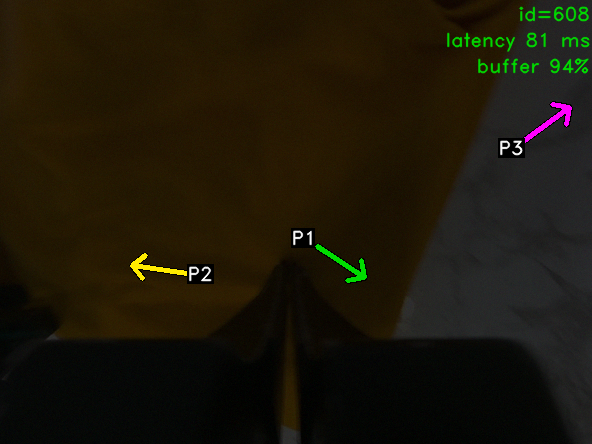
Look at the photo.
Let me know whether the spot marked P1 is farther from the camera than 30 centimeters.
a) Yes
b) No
b

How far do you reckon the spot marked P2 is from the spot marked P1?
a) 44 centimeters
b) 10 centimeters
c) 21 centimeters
b

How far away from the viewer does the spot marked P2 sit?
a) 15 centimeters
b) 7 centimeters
a

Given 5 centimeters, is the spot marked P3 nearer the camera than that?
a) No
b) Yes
a

